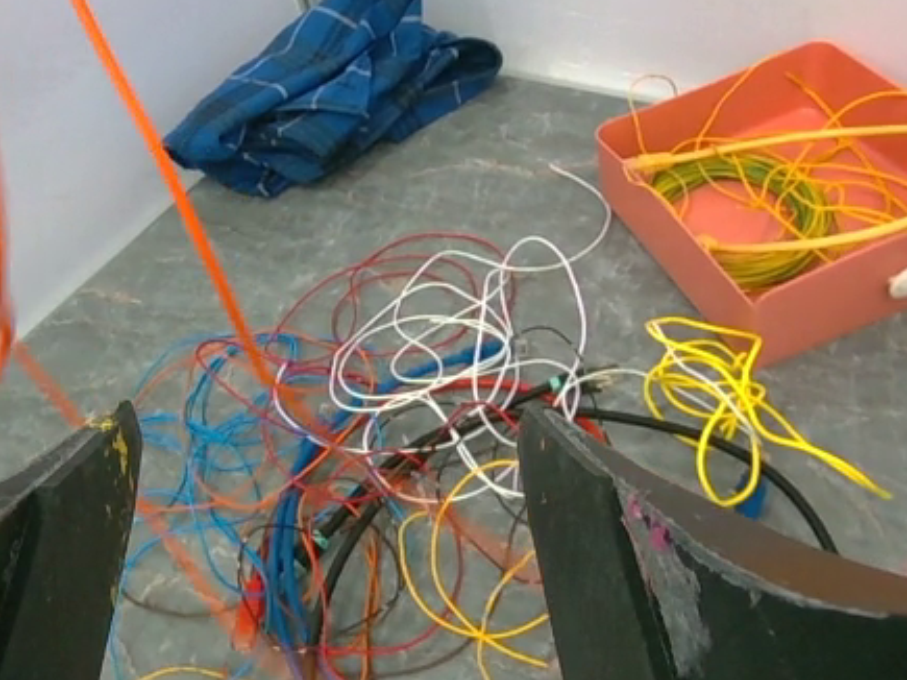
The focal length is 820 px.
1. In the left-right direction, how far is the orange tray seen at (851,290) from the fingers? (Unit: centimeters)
It comes to 29.3 centimeters right.
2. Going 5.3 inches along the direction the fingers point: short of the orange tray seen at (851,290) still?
yep
